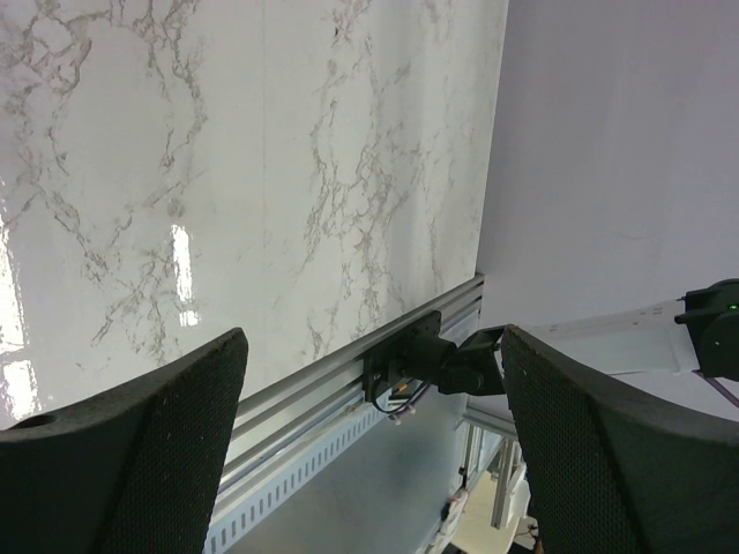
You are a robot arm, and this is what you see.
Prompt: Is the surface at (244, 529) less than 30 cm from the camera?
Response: no

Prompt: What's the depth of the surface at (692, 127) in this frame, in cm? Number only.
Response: 64.7

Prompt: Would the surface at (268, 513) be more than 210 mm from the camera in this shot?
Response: yes

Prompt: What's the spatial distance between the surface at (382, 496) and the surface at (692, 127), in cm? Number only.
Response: 70.6

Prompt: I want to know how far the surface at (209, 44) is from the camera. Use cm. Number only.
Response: 29.4

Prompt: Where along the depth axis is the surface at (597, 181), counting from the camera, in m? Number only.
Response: 0.728

